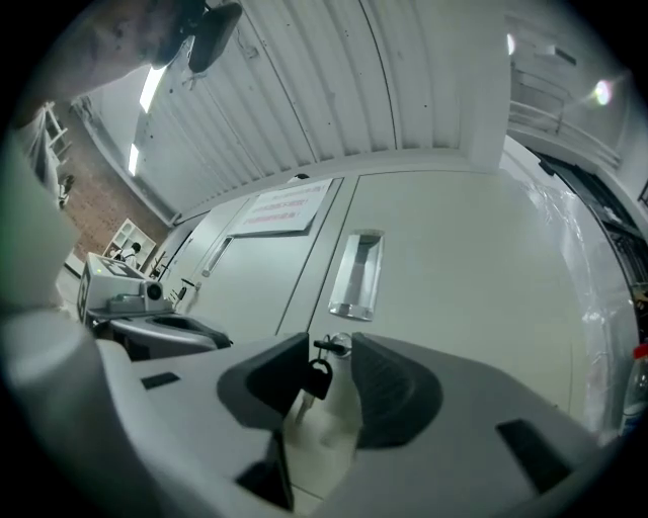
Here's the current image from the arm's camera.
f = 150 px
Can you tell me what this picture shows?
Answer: A wide-angle view from a gripper with dark padded jaws facing pale cabinet-like doors, with a printed sign, a corrugated white ceiling and bright lights in a room.
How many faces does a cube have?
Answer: A cube has six faces.
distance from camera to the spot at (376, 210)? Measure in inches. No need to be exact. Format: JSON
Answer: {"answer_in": 8}
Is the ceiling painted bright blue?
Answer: No, the ceiling is white.
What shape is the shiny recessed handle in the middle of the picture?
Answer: It is roughly a tall, narrow rectangle.
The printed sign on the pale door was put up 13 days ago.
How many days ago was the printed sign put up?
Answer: 13 days
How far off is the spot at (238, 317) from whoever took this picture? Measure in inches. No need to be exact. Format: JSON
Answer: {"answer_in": 7}
